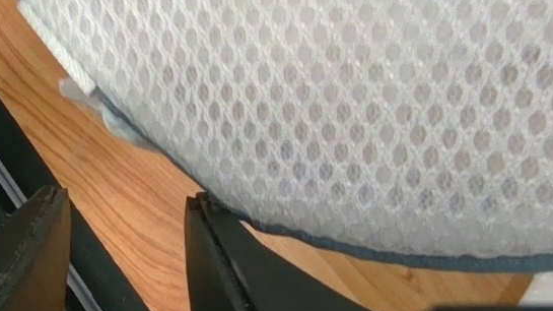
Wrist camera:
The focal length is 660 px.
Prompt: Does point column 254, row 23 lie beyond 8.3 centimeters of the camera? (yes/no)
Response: Yes

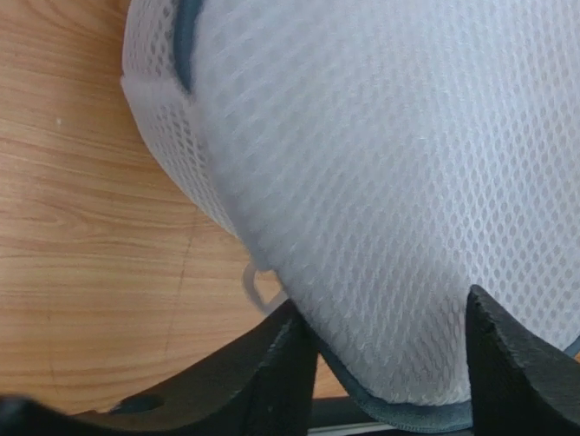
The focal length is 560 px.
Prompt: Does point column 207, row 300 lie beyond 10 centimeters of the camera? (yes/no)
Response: Yes

